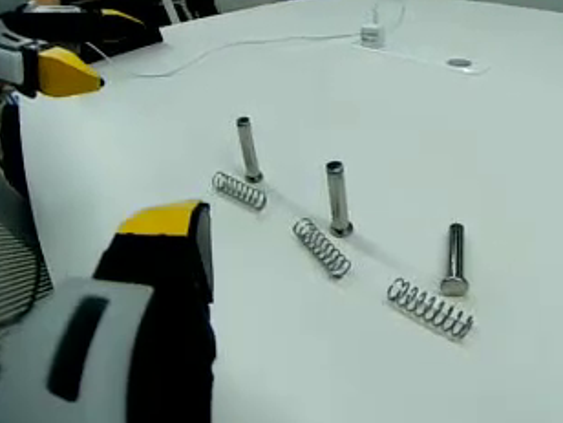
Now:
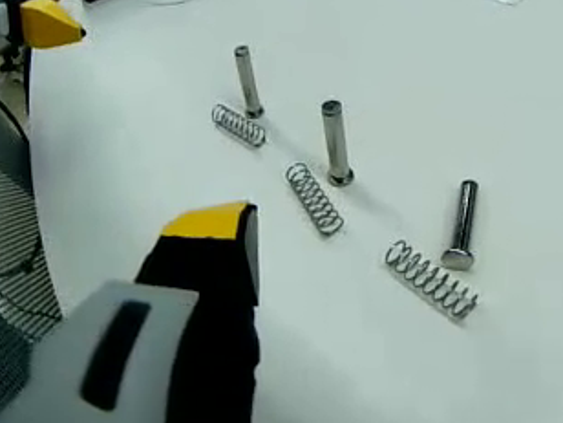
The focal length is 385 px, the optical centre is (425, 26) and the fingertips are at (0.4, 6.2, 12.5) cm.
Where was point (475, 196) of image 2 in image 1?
[463, 236]
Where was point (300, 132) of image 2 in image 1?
[298, 195]
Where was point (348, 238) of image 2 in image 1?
[355, 279]
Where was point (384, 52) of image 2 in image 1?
[367, 122]
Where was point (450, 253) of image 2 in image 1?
[446, 281]
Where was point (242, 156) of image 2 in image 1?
[245, 218]
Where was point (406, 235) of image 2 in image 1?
[404, 273]
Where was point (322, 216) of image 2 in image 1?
[331, 262]
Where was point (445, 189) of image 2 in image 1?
[435, 236]
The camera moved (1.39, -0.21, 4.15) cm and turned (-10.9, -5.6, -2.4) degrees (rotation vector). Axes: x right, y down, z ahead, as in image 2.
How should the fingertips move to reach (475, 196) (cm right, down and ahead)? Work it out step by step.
Same point in image 1: (463, 236)
Lens distortion: too large to triangulate
Depth by eye: about 20.8 cm
Right of the camera: about 2.9 cm
Down from the camera: about 9.9 cm
From the fingertips = (right, down, depth) - fingertips = (2.9, 9.9, 20.8) - (0.4, 6.2, 12.5) = (2.5, 3.7, 8.3) cm
If I closed now, would that point be between the fingertips? no
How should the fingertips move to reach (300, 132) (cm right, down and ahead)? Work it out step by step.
Same point in image 1: (298, 195)
Lens distortion: too large to triangulate
Depth by eye: about 26.7 cm
Right of the camera: about -9.2 cm
Down from the camera: about 7.8 cm
From the fingertips = (right, down, depth) - fingertips = (-9.2, 7.8, 26.7) - (0.4, 6.2, 12.5) = (-9.6, 1.6, 14.2) cm
If I closed now, would that point be between the fingertips? no
